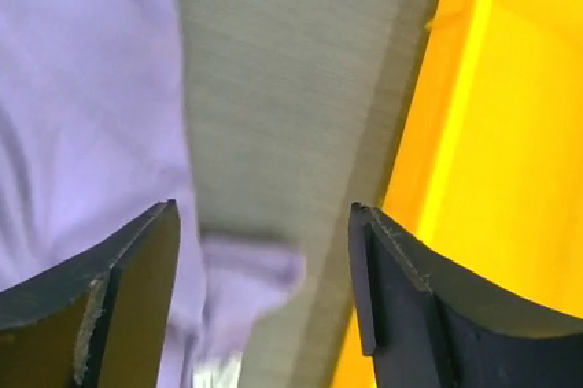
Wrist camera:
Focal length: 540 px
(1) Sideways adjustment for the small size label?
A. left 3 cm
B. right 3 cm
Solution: A. left 3 cm
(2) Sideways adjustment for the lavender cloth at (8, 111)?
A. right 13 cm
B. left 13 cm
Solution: B. left 13 cm
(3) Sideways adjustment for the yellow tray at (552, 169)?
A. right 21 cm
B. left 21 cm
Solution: A. right 21 cm
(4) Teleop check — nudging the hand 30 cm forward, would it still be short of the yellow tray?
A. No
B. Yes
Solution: A. No
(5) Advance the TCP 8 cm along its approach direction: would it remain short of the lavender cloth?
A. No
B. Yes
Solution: B. Yes
